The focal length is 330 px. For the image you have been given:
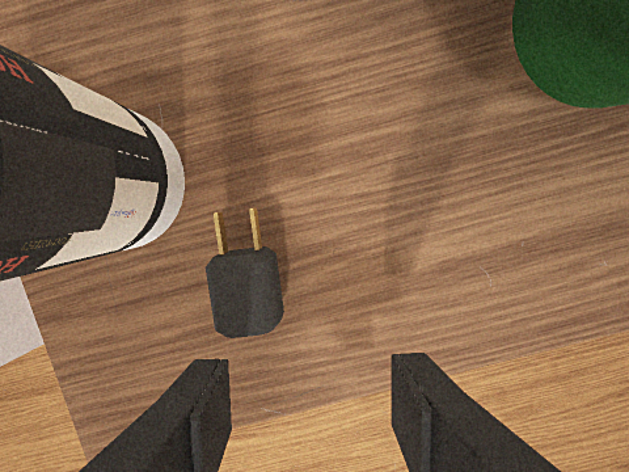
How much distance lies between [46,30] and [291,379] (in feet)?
0.541

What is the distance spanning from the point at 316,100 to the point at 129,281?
0.103 m

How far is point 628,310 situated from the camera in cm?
13.3

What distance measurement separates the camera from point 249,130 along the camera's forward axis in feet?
0.417

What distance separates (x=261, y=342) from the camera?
13.5 cm

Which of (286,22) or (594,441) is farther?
(594,441)

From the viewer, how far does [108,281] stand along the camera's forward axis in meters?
0.133

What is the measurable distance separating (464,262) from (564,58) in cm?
7.4

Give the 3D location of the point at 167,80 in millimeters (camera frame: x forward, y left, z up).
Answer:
(125, 56, 59)

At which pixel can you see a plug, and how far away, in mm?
(244, 286), 108 mm

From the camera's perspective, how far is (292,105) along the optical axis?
4.96 inches

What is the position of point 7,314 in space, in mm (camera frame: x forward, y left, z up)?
(443, 415, -105)

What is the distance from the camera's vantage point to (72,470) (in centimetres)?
91.9

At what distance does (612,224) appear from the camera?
130 millimetres

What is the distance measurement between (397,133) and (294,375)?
10.5 cm

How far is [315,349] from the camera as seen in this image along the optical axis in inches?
5.33

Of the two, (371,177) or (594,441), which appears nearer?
(371,177)
